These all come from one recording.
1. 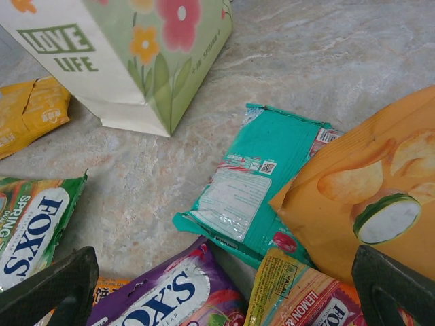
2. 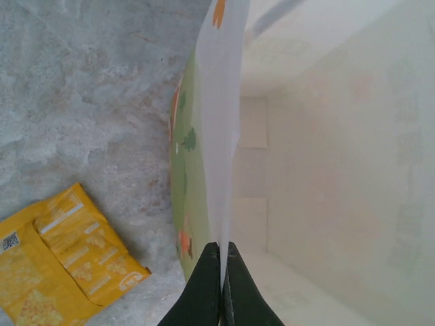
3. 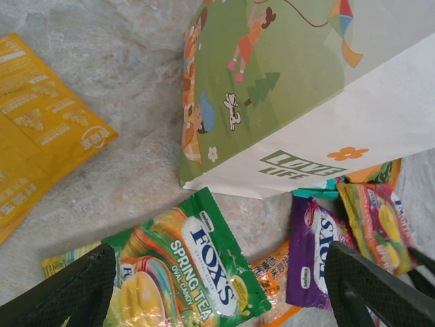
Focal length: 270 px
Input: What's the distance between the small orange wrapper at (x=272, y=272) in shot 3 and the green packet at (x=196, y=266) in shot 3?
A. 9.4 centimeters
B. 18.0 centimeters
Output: A.
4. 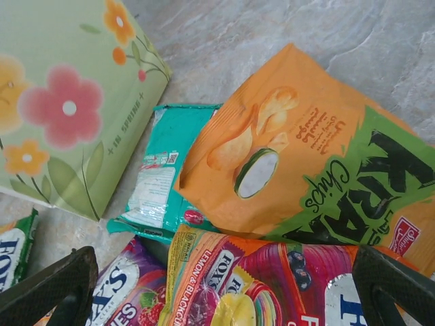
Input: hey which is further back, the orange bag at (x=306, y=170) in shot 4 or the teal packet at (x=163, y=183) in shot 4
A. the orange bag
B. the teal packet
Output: B.
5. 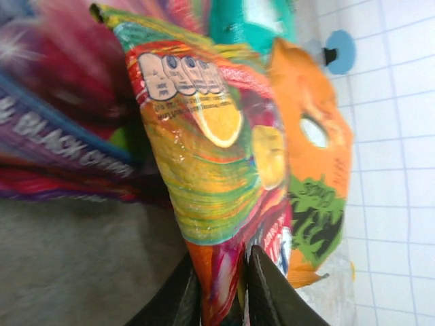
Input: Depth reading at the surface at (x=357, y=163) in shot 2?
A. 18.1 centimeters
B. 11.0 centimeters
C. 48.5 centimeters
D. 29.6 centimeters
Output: A.
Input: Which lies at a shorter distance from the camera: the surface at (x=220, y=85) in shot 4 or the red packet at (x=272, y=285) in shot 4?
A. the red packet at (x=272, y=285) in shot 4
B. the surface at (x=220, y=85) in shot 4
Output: A.
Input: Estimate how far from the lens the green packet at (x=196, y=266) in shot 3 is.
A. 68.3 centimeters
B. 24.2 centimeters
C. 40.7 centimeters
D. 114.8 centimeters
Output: B.
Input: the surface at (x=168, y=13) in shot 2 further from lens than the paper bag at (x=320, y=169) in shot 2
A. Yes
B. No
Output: A.
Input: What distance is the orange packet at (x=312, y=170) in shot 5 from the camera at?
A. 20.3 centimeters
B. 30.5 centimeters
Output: A.
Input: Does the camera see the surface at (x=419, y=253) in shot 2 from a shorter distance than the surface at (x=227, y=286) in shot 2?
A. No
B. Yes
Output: A.
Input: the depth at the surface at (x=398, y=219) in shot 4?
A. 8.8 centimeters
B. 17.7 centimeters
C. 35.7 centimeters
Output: B.
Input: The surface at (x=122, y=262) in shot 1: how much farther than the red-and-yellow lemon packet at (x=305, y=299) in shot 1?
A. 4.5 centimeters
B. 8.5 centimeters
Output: B.
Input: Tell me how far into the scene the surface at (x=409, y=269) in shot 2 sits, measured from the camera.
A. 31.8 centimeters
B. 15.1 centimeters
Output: B.
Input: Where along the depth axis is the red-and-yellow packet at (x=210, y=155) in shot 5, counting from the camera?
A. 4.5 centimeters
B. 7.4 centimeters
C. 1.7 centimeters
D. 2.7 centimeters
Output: B.
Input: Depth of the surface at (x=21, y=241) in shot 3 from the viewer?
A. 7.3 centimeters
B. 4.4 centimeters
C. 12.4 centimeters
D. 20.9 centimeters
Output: D.
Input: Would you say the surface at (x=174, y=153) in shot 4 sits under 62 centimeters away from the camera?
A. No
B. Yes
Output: B.
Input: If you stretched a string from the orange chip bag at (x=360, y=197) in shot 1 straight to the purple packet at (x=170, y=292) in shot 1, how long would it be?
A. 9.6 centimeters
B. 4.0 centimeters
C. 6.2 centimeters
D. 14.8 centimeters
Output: D.
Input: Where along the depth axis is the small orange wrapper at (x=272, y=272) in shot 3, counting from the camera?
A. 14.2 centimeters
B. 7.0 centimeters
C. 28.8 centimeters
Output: C.
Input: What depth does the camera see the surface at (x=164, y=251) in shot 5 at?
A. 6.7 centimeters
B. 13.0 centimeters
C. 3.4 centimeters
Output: B.
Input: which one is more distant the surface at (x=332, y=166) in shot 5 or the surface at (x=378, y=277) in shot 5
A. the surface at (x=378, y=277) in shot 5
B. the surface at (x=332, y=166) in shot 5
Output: A.
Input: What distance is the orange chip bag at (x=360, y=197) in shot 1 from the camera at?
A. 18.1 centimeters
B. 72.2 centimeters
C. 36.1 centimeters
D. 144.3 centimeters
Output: A.
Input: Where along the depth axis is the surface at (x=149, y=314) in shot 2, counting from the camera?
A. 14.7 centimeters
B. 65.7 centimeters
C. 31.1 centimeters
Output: C.
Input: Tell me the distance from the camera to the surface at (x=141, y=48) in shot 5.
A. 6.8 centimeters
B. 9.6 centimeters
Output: A.
